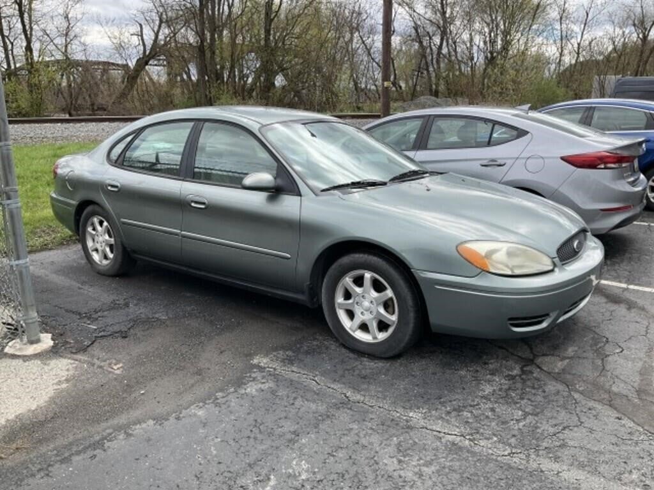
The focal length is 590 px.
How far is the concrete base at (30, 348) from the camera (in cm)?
394.3
